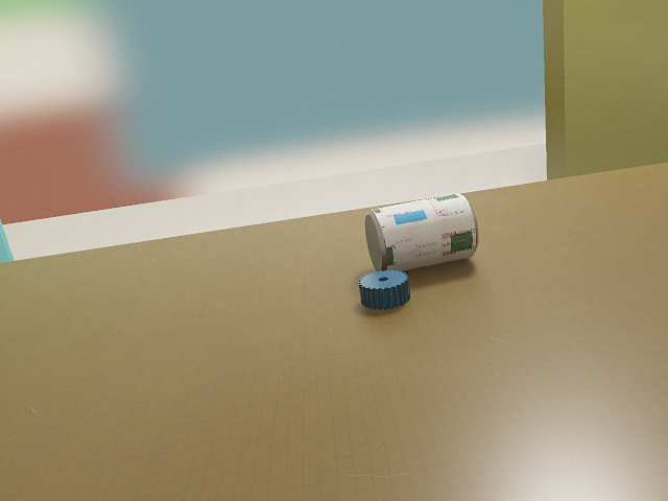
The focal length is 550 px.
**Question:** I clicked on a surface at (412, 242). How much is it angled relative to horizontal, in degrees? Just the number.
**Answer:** 83

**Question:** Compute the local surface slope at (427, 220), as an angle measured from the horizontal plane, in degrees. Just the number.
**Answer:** 52

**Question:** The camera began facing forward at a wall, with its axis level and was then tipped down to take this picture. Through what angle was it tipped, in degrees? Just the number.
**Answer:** 18

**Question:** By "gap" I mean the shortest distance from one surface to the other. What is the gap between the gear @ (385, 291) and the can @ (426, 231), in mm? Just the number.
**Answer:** 16

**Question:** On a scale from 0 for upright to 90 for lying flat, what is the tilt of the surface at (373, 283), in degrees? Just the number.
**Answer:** 89

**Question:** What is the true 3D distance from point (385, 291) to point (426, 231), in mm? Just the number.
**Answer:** 95

